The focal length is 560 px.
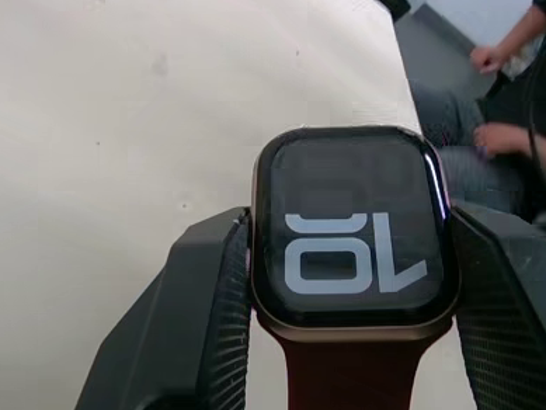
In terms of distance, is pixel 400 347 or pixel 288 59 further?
pixel 288 59

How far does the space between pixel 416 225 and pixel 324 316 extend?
0.073ft

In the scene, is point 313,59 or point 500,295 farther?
point 313,59

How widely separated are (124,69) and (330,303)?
0.222 meters

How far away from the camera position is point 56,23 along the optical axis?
0.268m

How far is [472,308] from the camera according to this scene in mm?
83

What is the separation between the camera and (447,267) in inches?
3.47

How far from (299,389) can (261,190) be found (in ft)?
0.116

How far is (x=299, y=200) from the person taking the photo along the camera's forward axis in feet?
0.324

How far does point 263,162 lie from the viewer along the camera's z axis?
0.107 m

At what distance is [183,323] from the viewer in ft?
0.220

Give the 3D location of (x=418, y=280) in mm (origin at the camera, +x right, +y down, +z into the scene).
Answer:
(23, 12, 87)

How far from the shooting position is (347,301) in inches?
3.42

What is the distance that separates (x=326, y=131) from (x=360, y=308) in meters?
0.039

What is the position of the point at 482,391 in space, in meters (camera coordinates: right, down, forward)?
(0.032, 0.028, 0.084)

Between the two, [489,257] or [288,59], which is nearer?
[489,257]

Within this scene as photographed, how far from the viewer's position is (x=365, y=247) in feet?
0.298

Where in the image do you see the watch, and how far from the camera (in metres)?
[353,232], 0.093 metres
